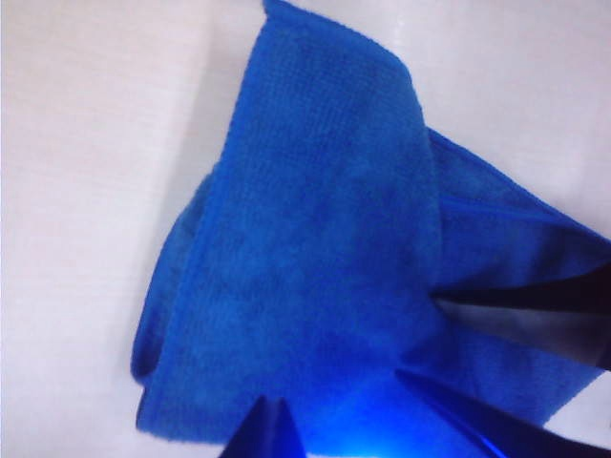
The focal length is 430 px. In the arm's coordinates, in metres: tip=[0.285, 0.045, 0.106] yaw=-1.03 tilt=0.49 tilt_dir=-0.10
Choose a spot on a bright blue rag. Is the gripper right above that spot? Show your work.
Bright blue rag: pixel (338, 212)
Spot straight below the gripper: (232, 311)
Offset right in the image: about 0.040 m
Offset up in the image: about 0.037 m
Image right, in the arm's axes = (cos(yaw), sin(yaw)) = (cos(-1.03), sin(-1.03)) = (0.515, -0.857)
Image up, in the arm's axes = (-sin(yaw), cos(yaw)) = (0.857, 0.515)
Move = offset right * image right + offset up * image up = 0.040 * (0.515, -0.857) + 0.037 * (0.857, 0.515) = (0.052, -0.015) m
Goal = tip + move = (0.285, 0.045) + (0.052, -0.015) = (0.337, 0.030) m
Distance to move = sqrt(0.052^2 + (-0.015)^2) = 0.054 m
Lined up (within 0.02 m)? 0.054 >= 0.02, so no
